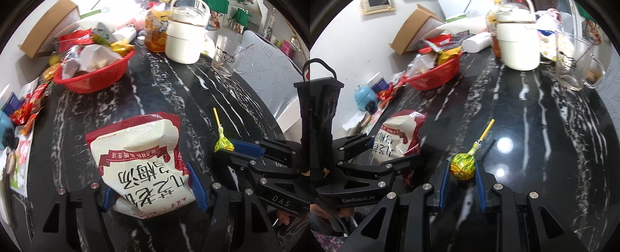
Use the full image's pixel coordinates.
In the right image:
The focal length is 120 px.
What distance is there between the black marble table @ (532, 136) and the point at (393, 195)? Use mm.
Approximately 162 mm.
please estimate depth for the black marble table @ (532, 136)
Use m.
Approximately 0.137 m.
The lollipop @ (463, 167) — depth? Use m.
Approximately 0.109 m.
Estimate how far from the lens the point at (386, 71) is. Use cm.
Approximately 45.3 cm.
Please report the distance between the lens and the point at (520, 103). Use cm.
Approximately 17.4 cm.
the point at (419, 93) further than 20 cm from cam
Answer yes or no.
Yes.
